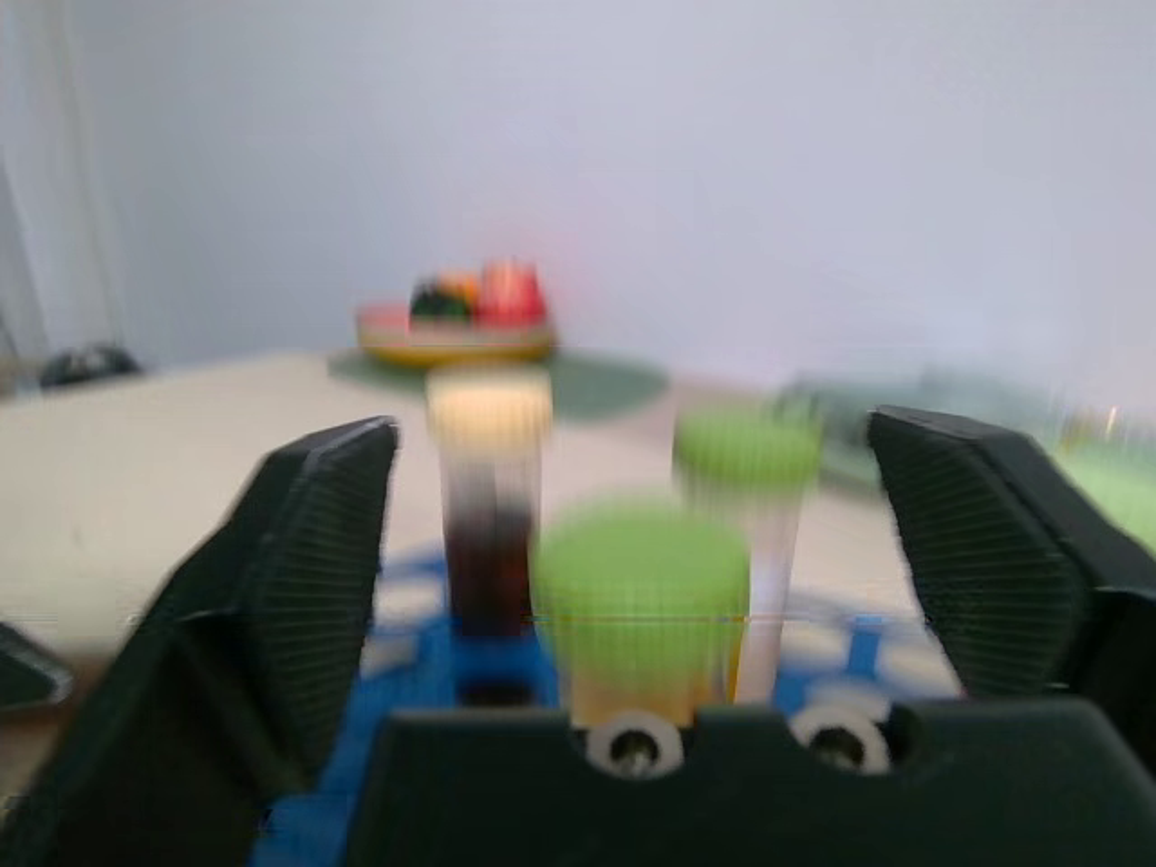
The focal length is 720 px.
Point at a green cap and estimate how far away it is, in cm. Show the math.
Position in the image: (752, 450)
Edges: (674, 450), (820, 450)
Size in pixels = 820 - 674 = 146 px
Real size ~ 3.1 cm
Depth = focal length * real size / size in pixels = 720 * 3.1 / 146 = 15.3 cm
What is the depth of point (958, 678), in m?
0.08
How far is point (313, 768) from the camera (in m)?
0.07
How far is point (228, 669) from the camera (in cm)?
6.3
